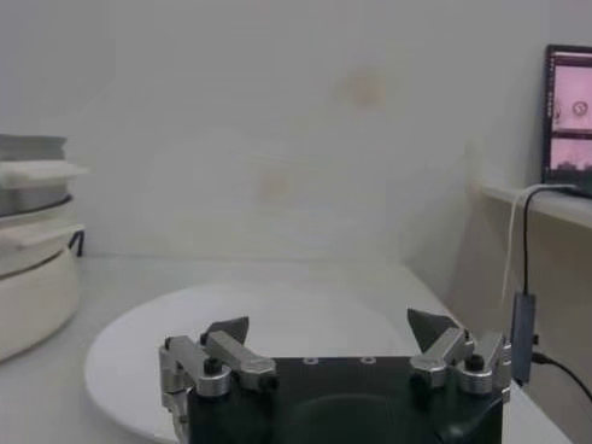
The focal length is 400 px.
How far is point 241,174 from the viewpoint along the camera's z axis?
73.6 centimetres

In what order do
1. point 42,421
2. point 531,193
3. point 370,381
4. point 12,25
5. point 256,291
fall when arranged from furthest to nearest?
point 12,25 → point 531,193 → point 256,291 → point 42,421 → point 370,381

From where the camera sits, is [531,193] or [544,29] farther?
[544,29]

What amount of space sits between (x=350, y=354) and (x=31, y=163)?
1.224 feet

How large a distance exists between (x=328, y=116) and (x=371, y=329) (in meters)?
0.41

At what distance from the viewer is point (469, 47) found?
0.72 meters

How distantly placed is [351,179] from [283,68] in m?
0.23

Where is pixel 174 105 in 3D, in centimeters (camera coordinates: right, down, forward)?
(-21.5, -20.5, 71.4)

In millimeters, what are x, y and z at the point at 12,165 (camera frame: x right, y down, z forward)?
(-261, -52, 374)

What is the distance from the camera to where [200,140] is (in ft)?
2.37

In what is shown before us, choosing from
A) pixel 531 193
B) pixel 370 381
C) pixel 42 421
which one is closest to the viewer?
pixel 370 381

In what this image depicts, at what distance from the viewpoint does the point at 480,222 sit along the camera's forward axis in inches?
30.40

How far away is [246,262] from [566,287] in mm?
641

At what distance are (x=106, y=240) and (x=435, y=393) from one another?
2.398 feet

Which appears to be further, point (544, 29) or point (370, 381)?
point (544, 29)

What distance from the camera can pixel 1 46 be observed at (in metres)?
0.70

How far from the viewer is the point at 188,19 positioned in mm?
688

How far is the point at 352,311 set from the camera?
507mm

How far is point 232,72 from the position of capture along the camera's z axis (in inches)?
27.75

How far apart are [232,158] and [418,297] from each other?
0.40 meters

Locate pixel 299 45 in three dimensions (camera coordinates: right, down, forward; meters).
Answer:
(0.007, -0.310, 0.702)

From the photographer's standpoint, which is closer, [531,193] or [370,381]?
[370,381]

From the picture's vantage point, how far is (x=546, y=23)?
28.27 inches
